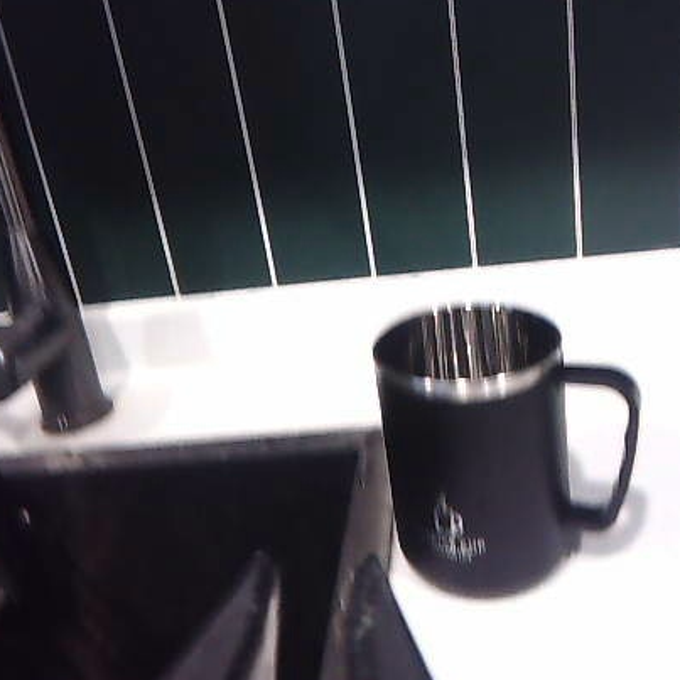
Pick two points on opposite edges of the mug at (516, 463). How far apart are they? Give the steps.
Actual span ≈ 12.6 cm
Edge pixels: (497, 306), (532, 584)
Span in pixels = √((532 − 497)² + (584 − 306)²) = 280 px
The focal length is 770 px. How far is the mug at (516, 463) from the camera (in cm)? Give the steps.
Distance from the camera = focal length × actual span / span in pixels = 770 × 12.6 / 280 = 34.6 cm
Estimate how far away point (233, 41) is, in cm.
52.6
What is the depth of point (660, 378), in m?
0.504
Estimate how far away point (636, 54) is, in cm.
51.2
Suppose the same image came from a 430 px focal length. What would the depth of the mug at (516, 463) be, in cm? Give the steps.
Distance from the camera = focal length × actual span / span in pixels = 430 × 12.6 / 280 = 19.4 cm
